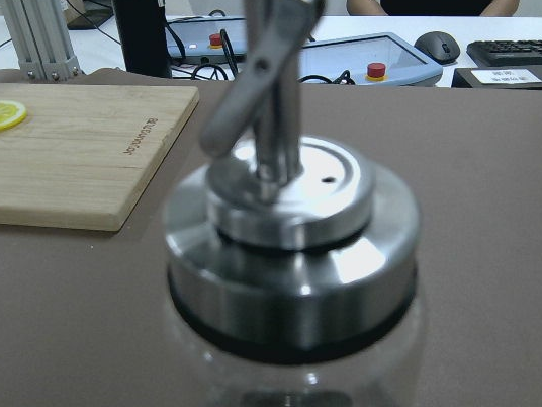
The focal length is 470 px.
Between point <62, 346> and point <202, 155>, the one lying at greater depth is point <202, 155>.
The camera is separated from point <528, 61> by 0.80 m.
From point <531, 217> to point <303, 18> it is 0.31 m.
